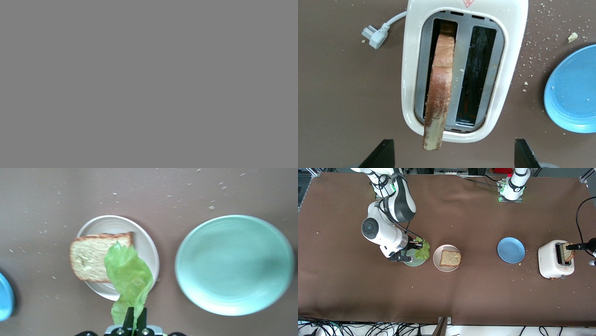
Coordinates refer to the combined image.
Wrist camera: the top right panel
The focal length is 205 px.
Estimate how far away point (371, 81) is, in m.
0.413
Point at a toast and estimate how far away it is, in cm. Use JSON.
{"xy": [440, 91], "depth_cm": 16.3}
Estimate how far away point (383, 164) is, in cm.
13.1
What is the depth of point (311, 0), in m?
0.353
